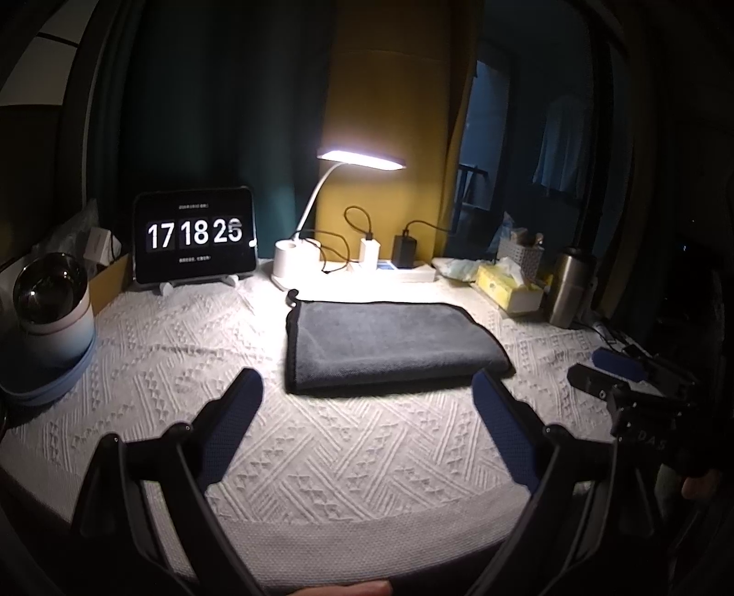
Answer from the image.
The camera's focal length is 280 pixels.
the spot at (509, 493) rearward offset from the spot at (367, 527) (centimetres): 2.6
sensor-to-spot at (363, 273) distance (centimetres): 58.1
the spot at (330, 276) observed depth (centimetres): 58.6
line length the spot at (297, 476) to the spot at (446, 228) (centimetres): 62.9
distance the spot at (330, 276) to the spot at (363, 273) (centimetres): 7.0
